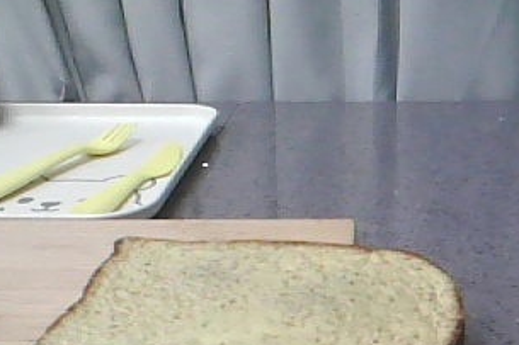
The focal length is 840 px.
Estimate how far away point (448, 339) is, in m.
0.279
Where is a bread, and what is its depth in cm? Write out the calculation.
Pixel: (242, 335)
Endpoints: (46, 331), (461, 340)
Apparent size = sqrt((461 - 46)^2 + (340 - 331)^2) = 415 px
Actual size: about 14.1 cm
Depth = focal length * actual size / apparent size = 840 * 14.1 / 415 = 28.5 cm
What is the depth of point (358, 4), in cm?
73.9
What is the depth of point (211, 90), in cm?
77.3
